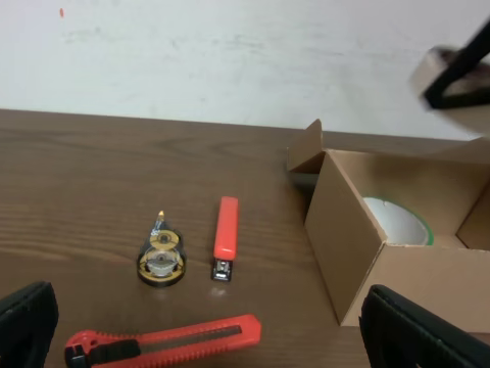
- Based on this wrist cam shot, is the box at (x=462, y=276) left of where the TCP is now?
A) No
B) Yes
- A)
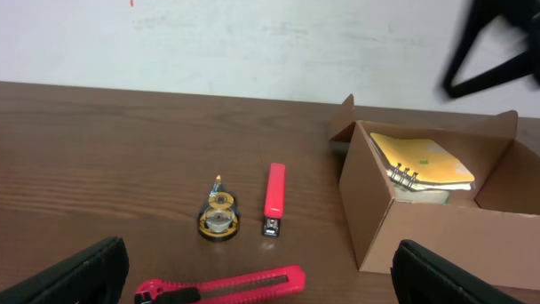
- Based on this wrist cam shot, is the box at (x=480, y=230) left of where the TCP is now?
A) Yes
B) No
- B)
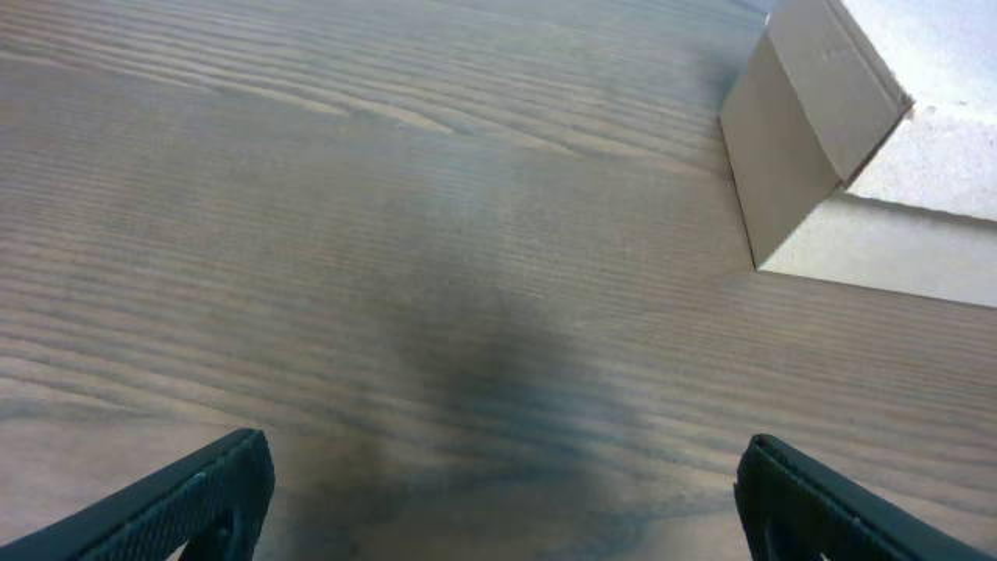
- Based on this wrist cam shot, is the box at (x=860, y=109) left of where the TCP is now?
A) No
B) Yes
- A)
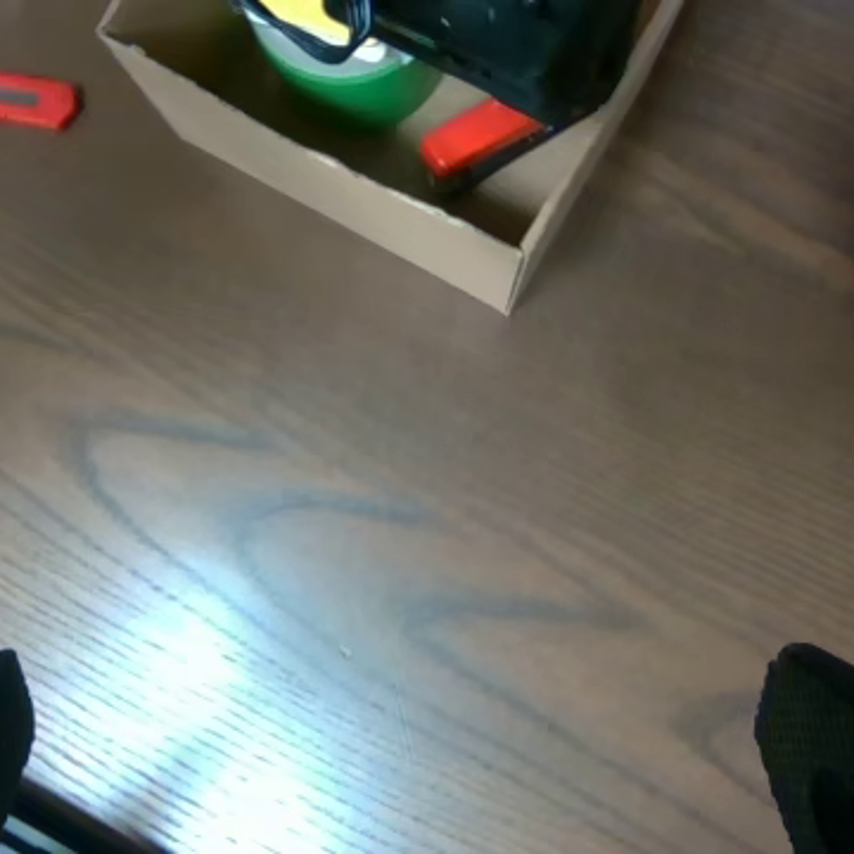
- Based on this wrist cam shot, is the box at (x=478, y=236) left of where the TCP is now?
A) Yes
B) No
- B)
